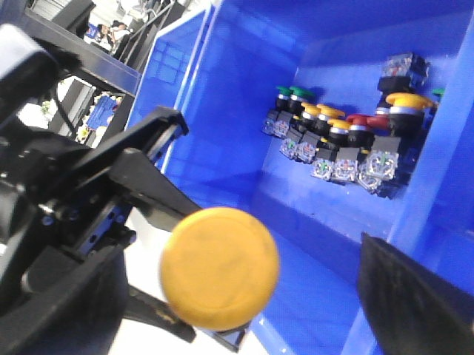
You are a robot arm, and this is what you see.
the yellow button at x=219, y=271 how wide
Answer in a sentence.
I'd put it at 3.6 centimetres.
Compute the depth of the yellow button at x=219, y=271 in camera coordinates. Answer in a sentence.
I'd estimate 11.1 centimetres.
